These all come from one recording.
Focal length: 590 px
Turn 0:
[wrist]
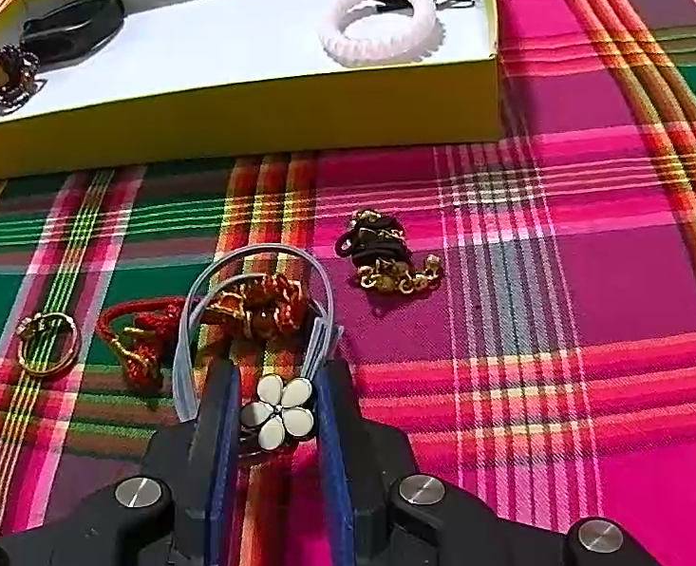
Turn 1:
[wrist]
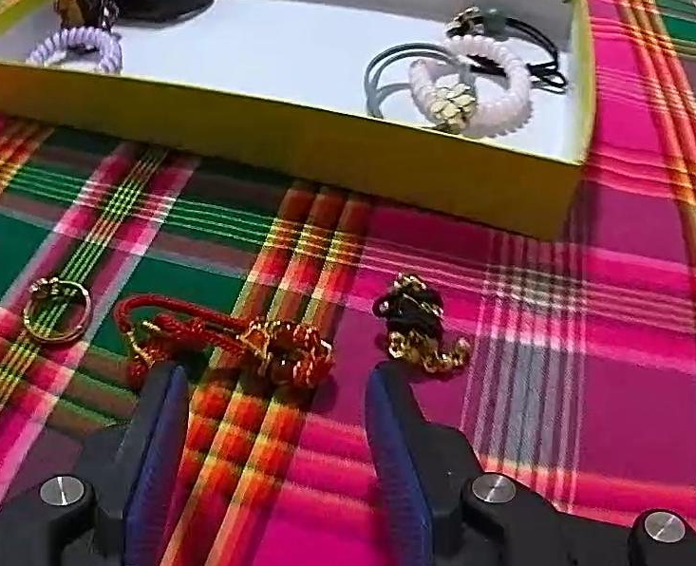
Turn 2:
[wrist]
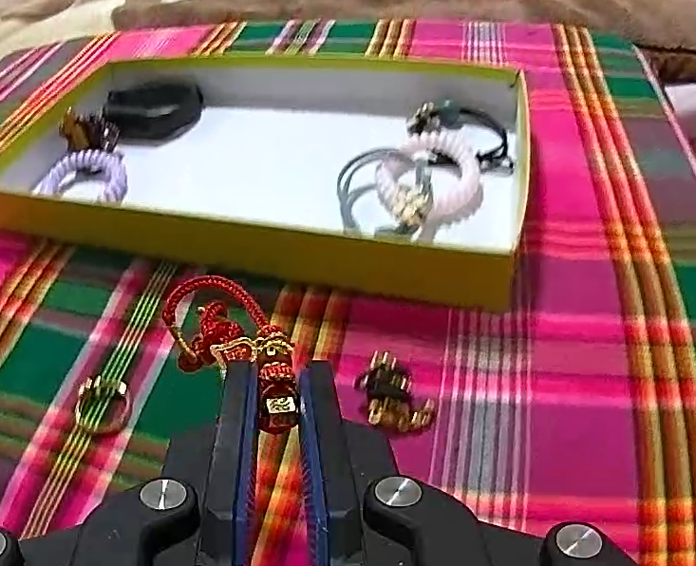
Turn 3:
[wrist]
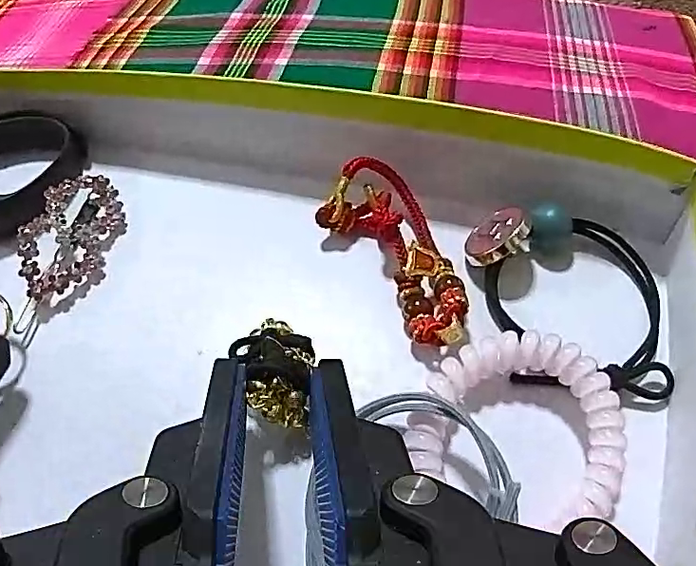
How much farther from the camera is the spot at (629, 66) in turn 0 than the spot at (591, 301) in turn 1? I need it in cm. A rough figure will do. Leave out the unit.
3

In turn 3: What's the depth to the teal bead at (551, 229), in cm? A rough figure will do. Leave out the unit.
16

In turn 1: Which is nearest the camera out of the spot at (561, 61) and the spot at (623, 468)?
spot at (623, 468)

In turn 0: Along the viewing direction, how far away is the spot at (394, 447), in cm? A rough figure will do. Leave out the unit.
9

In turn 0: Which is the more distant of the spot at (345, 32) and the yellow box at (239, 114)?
spot at (345, 32)

